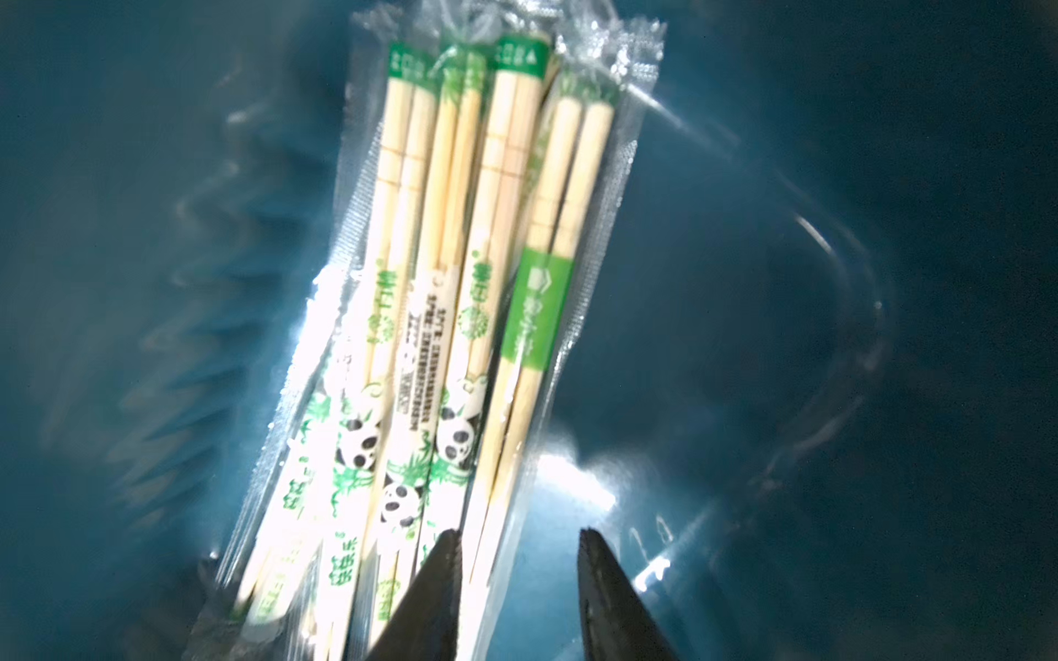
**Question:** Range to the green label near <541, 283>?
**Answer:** Approximately 9 cm

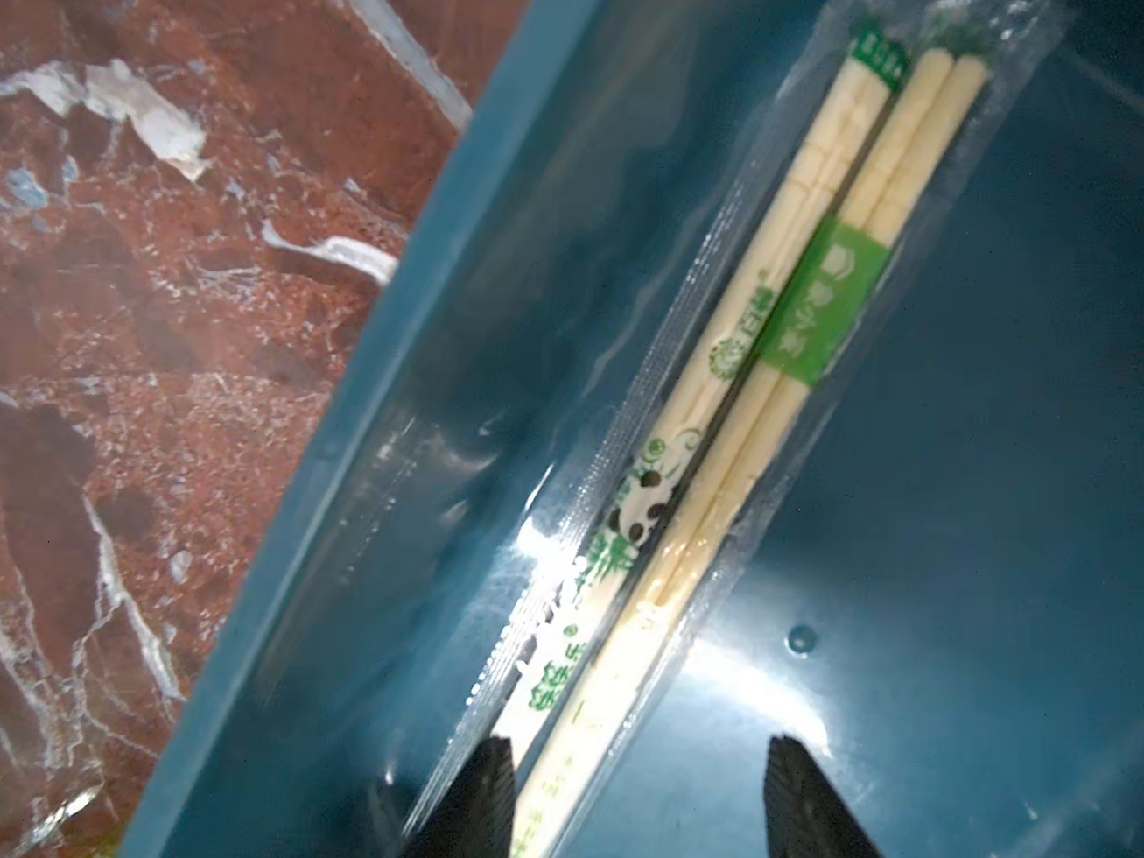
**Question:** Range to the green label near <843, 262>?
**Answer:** Approximately 11 cm

